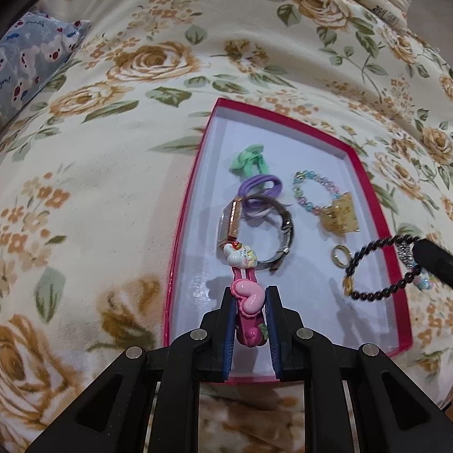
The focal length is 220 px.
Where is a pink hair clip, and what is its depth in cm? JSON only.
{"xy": [248, 293], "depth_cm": 11.2}
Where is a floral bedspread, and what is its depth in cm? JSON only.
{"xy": [82, 192], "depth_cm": 16.6}
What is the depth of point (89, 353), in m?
0.11
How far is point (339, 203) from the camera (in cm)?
19.9
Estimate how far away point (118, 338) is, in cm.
11.7
